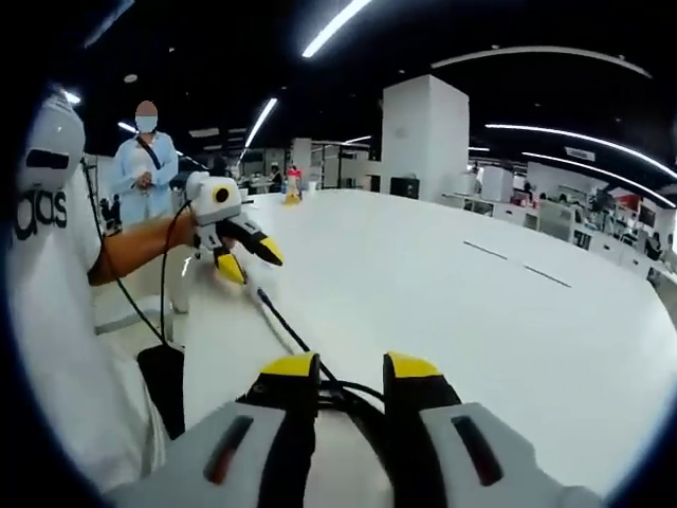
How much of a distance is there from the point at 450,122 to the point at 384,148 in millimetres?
1227

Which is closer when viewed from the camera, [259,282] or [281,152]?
[259,282]

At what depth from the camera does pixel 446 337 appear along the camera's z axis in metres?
0.204

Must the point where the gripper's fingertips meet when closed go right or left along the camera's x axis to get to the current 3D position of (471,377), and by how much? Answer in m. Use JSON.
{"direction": "right", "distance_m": 0.092}

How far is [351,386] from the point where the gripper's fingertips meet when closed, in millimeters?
45

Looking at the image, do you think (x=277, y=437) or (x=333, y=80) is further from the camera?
(x=333, y=80)

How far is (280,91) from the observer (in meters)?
3.233

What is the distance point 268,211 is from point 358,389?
862mm

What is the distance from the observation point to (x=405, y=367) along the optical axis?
92 millimetres

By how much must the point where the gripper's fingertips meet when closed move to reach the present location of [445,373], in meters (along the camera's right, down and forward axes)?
(0.070, 0.042, 0.032)

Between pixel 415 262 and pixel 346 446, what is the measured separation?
1.072ft

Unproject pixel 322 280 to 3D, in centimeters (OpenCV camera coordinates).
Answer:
(-4.1, 3.3, 31.6)

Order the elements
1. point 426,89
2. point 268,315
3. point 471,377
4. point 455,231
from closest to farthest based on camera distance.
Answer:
point 471,377
point 268,315
point 455,231
point 426,89

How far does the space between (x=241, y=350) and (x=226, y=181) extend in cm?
24.3

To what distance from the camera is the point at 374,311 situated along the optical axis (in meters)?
0.249

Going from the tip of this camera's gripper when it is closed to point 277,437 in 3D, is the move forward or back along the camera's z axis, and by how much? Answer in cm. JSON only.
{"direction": "back", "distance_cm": 8.0}

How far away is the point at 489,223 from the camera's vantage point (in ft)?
2.690

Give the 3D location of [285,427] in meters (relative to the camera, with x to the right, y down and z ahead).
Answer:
(-0.021, 0.054, 0.054)

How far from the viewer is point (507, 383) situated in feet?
0.443

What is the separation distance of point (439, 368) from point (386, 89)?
422.8 centimetres

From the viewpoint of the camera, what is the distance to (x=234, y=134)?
523.2 centimetres

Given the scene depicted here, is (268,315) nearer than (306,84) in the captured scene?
Yes

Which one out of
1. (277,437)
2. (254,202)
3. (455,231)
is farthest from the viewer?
(254,202)

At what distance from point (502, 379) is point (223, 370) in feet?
0.796

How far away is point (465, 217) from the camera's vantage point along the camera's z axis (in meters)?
0.902

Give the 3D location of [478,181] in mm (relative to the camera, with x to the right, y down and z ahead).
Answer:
(1698, -1017, 2490)

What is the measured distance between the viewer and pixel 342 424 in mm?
119
